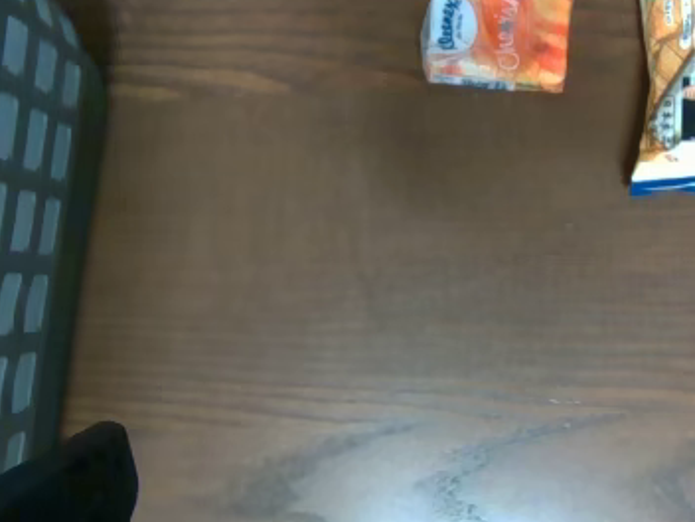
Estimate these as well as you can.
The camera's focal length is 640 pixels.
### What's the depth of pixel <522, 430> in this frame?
32.3 cm

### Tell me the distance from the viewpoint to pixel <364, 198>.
34.7 cm

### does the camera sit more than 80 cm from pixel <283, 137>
no

